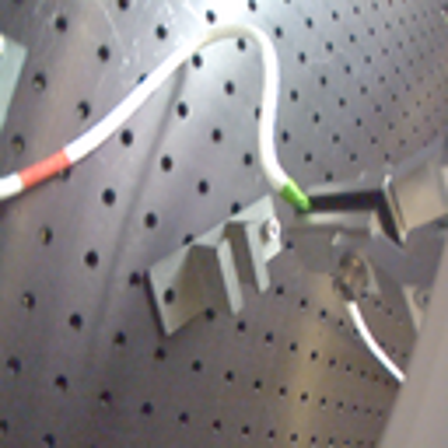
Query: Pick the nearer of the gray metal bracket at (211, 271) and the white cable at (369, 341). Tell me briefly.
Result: The gray metal bracket, I think.
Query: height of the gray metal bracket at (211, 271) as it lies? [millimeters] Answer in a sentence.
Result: It stands 29 mm high.
